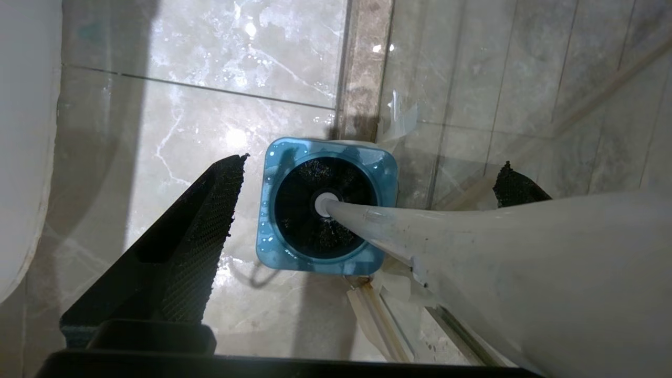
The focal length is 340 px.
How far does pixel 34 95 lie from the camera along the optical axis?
1.141 feet

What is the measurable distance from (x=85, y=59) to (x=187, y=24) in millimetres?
121

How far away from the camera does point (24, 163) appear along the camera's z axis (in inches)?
13.41

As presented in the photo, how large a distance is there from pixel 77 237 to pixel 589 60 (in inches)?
27.41

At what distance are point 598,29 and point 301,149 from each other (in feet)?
1.586

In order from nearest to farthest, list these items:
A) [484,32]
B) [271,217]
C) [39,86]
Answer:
[271,217], [39,86], [484,32]

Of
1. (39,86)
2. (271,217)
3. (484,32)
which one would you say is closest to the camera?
(271,217)

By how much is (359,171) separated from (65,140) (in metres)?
0.340

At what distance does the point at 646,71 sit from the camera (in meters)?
0.475

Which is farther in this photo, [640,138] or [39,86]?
[640,138]

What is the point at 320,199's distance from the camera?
0.268m

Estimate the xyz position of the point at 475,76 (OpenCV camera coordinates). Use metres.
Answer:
(0.186, -0.152, 0.449)

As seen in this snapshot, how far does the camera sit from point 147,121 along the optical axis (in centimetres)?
39.1

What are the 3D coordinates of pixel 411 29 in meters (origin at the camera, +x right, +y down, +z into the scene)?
(0.095, -0.203, 0.426)

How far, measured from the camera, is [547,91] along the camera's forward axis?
0.462m

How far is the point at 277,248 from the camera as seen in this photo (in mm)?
255

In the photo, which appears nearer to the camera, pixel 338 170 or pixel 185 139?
pixel 338 170

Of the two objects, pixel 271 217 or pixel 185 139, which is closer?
pixel 271 217

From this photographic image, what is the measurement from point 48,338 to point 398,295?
0.418m

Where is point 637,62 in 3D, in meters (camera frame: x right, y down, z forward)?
(0.428, -0.181, 0.474)

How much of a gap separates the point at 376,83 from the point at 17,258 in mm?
444

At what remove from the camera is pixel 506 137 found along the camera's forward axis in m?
0.456

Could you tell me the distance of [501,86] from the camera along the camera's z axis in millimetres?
454
